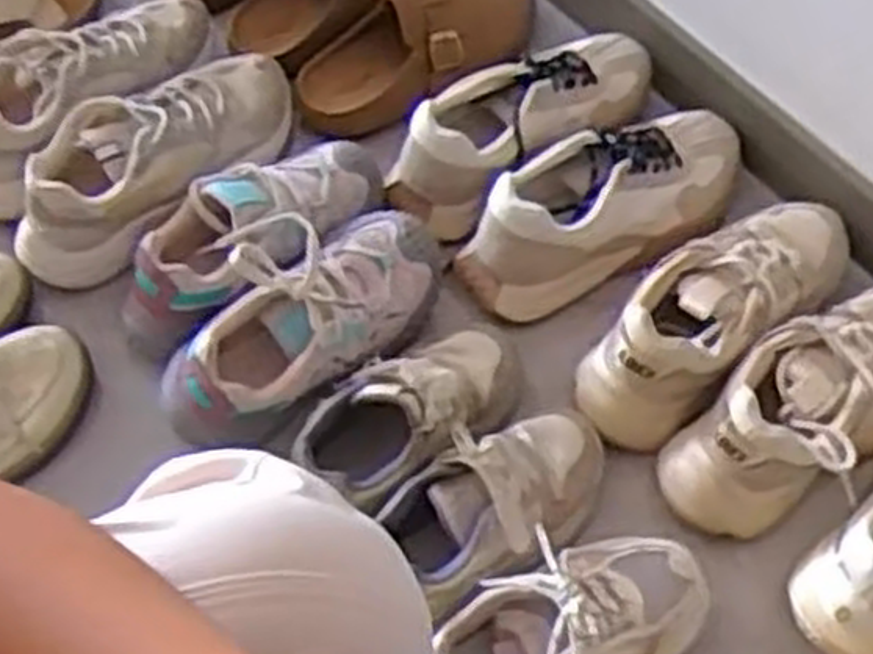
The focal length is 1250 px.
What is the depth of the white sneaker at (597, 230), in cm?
97.4
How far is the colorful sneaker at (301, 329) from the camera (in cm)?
90.4
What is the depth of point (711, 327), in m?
0.88
